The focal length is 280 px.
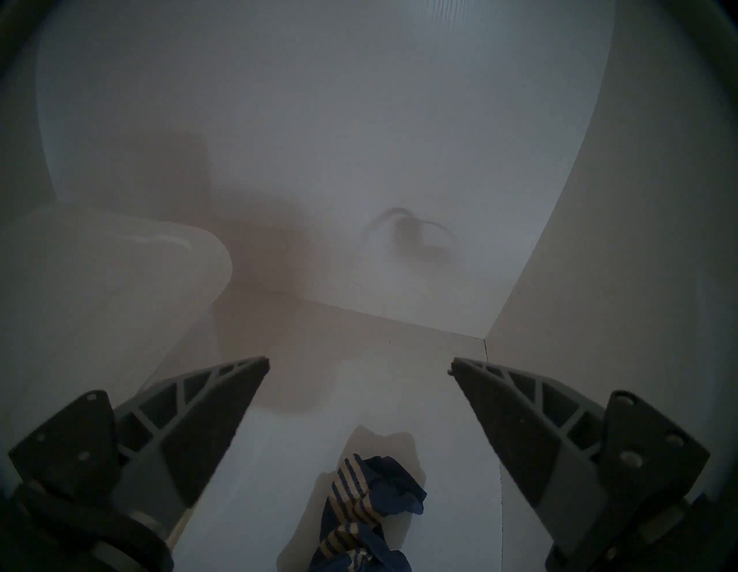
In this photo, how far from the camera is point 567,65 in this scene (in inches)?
8.86

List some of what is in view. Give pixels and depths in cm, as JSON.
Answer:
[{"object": "clothing", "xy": [367, 514], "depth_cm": 23.7}]

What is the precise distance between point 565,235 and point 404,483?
318mm

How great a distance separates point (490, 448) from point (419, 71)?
444 mm

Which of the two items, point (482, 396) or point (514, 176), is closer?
point (482, 396)

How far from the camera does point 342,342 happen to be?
1.422 feet

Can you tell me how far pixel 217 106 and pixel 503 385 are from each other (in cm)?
42.5

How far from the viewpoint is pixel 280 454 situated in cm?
29.7

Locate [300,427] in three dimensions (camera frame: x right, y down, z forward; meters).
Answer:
(-0.077, 0.175, 0.325)

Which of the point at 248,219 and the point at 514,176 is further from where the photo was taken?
the point at 248,219

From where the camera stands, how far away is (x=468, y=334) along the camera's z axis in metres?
0.470

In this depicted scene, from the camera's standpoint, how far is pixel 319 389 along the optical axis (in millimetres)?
368

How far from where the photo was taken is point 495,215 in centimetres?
34.4

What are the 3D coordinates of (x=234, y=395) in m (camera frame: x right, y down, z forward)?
(-0.042, 0.037, 0.087)

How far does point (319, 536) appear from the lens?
9.15 inches

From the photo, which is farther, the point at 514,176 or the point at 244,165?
the point at 244,165

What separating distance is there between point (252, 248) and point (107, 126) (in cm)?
32.0

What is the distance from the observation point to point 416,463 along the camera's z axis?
307 mm
